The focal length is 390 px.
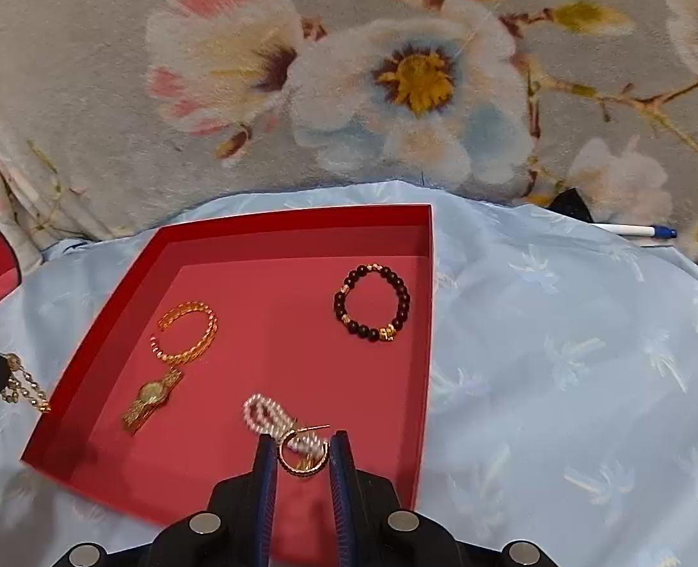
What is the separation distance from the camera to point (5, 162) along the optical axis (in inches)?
17.20

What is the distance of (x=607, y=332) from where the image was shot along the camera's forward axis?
0.780ft

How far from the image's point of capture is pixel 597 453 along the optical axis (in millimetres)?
189

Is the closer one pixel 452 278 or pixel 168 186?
pixel 452 278

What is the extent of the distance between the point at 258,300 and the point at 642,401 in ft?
0.98

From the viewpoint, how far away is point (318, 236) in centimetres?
32.0

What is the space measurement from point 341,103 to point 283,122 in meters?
0.06

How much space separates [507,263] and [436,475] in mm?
172

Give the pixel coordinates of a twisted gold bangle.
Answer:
[186,332]

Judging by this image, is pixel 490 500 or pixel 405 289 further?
pixel 405 289

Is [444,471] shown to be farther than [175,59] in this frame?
No

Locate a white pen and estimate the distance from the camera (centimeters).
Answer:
[634, 230], 33.4 centimeters

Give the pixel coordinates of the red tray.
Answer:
[421,380]

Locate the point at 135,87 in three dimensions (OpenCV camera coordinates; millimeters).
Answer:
(-213, -218, 338)

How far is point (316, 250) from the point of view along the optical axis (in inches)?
13.00

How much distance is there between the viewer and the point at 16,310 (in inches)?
14.80

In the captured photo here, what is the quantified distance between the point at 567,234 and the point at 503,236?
6.6cm

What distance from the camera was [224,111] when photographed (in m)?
0.36

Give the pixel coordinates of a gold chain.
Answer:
(25, 389)

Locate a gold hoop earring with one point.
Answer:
(302,454)

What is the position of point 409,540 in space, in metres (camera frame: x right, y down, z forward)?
(0.013, 0.048, 0.064)

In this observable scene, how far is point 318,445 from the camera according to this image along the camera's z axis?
0.666ft
